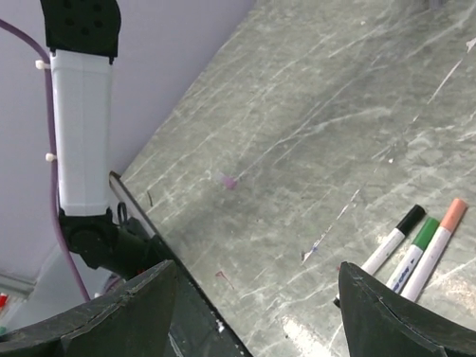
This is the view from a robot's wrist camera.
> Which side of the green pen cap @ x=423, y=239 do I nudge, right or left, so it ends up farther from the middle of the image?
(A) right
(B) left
B
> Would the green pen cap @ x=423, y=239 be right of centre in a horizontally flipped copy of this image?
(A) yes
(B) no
B
